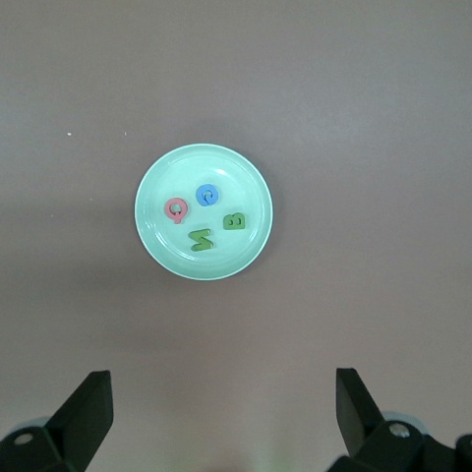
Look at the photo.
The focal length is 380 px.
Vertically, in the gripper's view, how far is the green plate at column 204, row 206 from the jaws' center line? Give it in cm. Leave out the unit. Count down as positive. -6.0
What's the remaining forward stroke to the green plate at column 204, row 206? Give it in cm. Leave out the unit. 40.8
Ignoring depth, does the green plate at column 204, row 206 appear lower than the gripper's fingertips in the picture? no
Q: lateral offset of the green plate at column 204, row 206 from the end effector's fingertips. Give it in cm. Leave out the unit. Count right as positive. -5.2
